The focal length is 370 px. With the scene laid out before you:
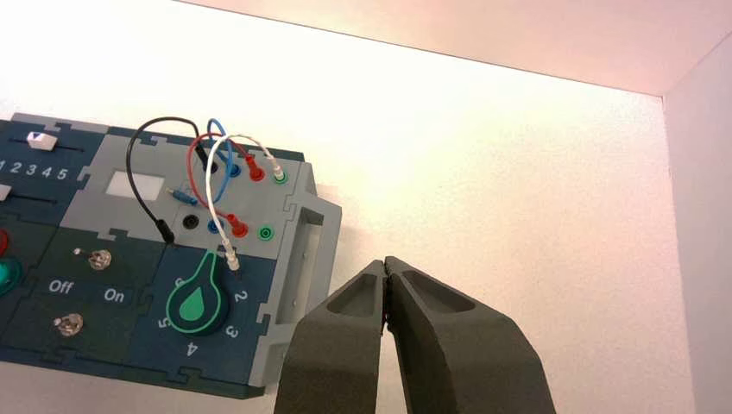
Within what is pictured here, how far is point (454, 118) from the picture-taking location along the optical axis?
0.491m

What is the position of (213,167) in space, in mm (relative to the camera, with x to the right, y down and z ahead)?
(-143, -39, 350)

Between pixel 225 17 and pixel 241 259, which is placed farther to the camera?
pixel 225 17

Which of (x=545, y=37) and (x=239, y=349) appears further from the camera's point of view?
(x=545, y=37)

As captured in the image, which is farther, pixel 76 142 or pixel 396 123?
pixel 396 123

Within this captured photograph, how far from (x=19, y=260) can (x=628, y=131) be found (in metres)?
0.692

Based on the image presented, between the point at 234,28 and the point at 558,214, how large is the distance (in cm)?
52.1

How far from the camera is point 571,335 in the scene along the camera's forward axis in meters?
0.383

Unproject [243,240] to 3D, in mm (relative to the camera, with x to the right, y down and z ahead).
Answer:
(-105, 28, 324)

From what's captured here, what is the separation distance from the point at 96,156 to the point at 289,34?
1.049ft

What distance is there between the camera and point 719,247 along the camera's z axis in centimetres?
38.2

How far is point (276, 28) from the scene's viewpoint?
550 mm

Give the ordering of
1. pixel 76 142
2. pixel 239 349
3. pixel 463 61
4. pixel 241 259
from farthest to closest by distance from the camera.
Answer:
1. pixel 463 61
2. pixel 76 142
3. pixel 241 259
4. pixel 239 349

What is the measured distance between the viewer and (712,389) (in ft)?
1.161

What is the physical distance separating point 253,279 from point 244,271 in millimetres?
11

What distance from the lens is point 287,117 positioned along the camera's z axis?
48.4cm

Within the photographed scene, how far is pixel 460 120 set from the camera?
1.606 ft

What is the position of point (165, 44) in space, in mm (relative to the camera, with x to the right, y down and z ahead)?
(-289, -240, 532)

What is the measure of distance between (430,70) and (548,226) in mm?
268

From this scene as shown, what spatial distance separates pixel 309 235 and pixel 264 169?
77 mm

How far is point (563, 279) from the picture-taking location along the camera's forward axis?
40.6cm

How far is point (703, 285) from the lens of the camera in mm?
387

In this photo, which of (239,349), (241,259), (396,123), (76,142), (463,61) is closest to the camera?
(239,349)
